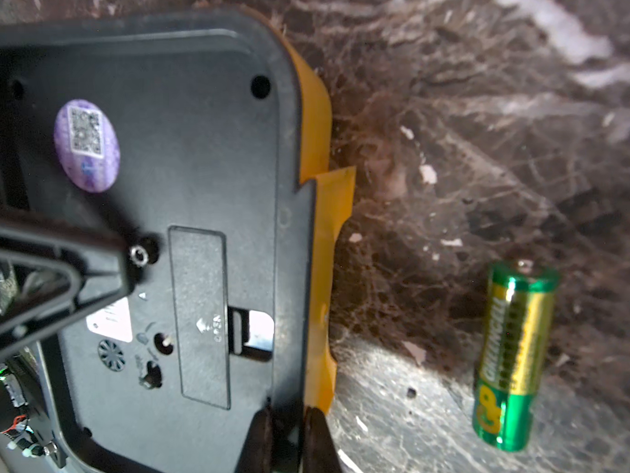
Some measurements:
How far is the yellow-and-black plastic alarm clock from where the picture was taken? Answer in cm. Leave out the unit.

9.3

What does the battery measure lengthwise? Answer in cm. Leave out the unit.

4.6

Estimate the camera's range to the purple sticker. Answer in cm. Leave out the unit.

10.0

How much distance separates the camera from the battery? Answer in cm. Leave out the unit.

7.9

